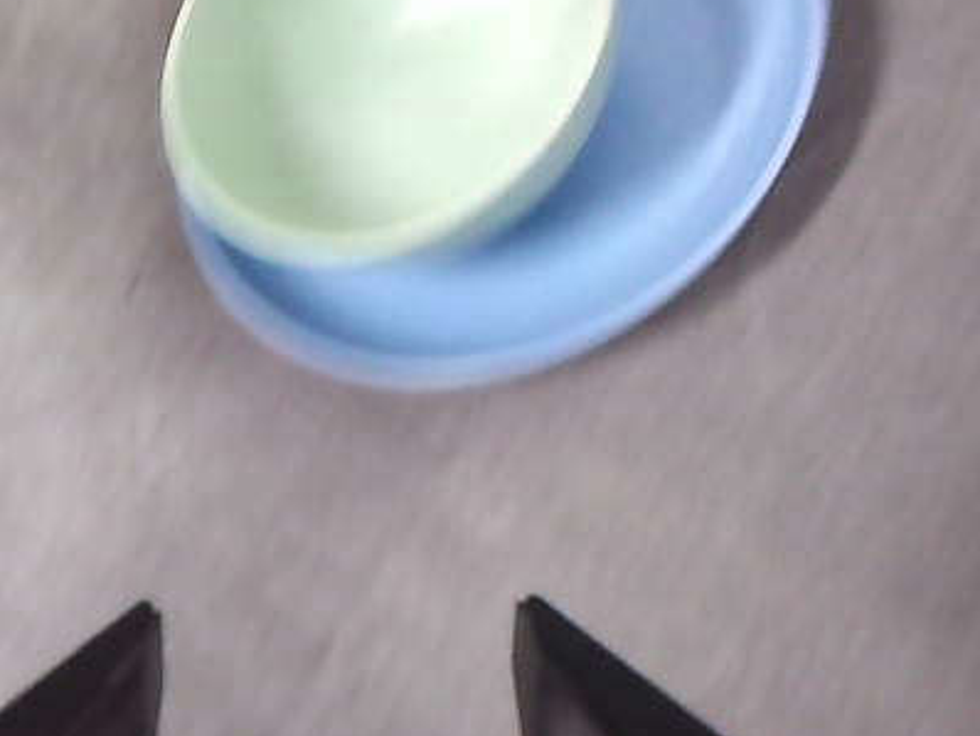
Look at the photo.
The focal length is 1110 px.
Give the along-axis distance from the fingertip plane to the empty bowl at column 392, row 33. Measure in centimetres. Use a full sentence. -> Ignoring sideways offset, the empty bowl at column 392, row 33 is ahead of the fingertips along the tool axis by 28.0 cm.
Alignment to the plate at column 705, row 104, two components please: lateral and vertical. Measure in centimetres. Use a full sentence. -> Aligning the claw with the plate at column 705, row 104 in the gripper's frame takes 10.6 cm to the right and 2.8 cm up.
How far ahead of the fingertips is the plate at column 705, row 104, measured along the gripper's pointing direction, in centimetres? Use a full sentence. -> Projected onto the approach axis, the distance from the fingertips to the plate at column 705, row 104 comes to 21.9 cm.
In the picture from the camera on the wrist, what's the up/down difference between the empty bowl at column 392, row 33 and the gripper's direction line, in centimetres? Use a full sentence. -> Looking through the wrist camera, the vertical separation between the gripper's forward line and the empty bowl at column 392, row 33 is 4.3 cm up.
Estimate the left/right move needed to align the gripper with the empty bowl at column 392, row 33. Measure in centimetres. Use a full sentence. -> Relative to the jaws, the side-to-side position of the empty bowl at column 392, row 33 is 2.0 cm to the right.
